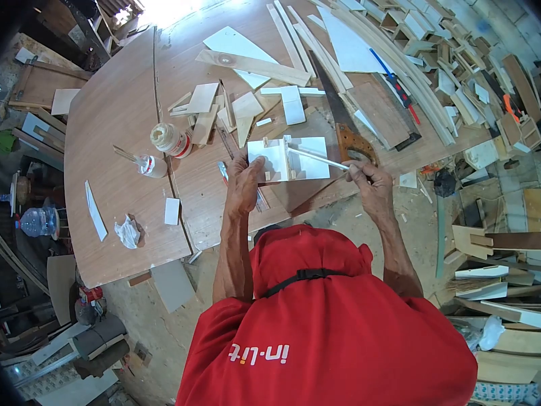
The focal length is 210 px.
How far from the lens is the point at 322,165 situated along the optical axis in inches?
15.58

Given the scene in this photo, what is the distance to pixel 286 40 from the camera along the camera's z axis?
1.878 feet

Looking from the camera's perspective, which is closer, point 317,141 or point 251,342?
point 251,342

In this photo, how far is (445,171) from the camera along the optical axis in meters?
1.119

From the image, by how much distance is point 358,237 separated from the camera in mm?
1279

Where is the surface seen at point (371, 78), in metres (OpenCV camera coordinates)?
(0.318, -0.409, 0.527)

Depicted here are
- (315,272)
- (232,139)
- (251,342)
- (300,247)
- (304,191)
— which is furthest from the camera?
(232,139)

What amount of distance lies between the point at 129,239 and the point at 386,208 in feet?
2.393

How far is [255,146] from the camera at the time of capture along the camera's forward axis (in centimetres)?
40.3

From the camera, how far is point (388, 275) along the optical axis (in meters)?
0.342

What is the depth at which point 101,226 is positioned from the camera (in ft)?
2.132

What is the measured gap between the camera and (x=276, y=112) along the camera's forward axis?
56.7 centimetres

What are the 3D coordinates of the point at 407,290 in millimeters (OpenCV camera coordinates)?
(265, 169, 312)

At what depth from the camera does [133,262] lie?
0.620 meters

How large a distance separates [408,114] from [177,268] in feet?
4.910

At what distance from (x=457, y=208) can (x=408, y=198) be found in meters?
0.528

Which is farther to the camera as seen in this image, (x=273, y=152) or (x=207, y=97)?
(x=207, y=97)

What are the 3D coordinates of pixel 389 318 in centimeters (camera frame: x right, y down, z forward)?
(14.3, 14.1, 19.4)

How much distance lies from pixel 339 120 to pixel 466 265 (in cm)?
190.7

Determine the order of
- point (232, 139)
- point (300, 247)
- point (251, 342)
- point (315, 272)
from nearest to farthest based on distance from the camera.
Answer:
point (251, 342) < point (315, 272) < point (300, 247) < point (232, 139)

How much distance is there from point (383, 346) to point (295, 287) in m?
0.203

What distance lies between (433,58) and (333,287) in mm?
862

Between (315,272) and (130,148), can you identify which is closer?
(315,272)
